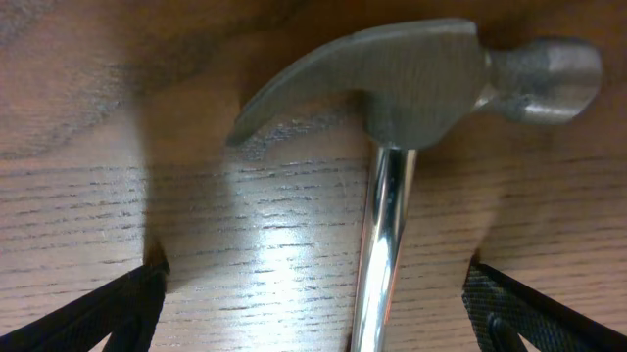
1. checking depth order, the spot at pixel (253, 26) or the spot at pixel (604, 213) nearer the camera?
spot at pixel (253, 26)
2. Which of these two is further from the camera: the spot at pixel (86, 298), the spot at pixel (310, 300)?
spot at pixel (310, 300)
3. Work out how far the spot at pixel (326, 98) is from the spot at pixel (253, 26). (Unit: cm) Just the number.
2
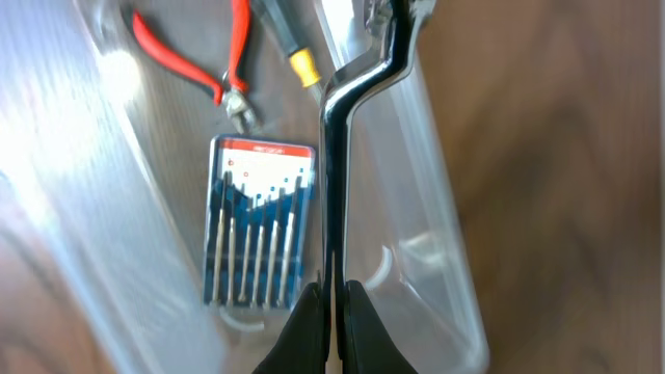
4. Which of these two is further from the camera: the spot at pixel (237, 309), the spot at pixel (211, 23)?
spot at pixel (237, 309)
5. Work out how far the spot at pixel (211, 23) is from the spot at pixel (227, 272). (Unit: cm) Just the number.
18
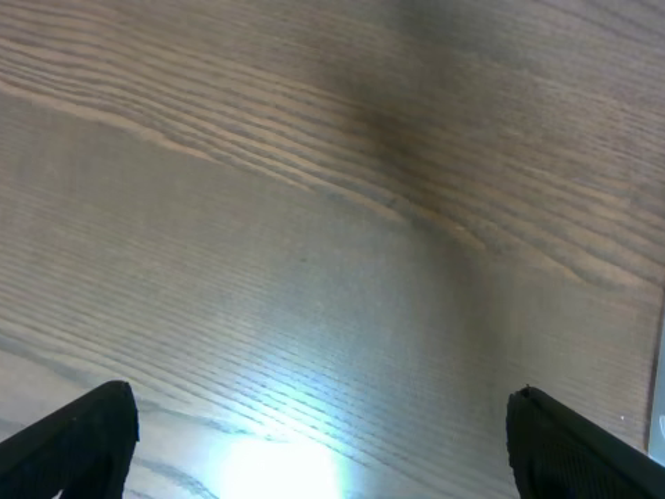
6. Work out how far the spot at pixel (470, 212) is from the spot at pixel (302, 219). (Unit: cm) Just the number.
13
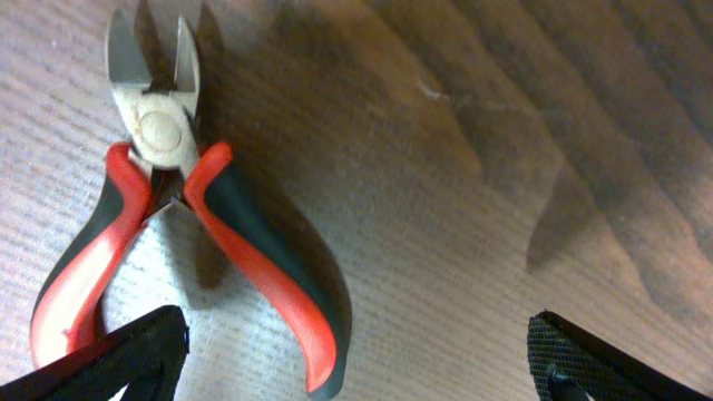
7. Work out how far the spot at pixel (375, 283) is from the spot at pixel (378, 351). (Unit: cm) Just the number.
3
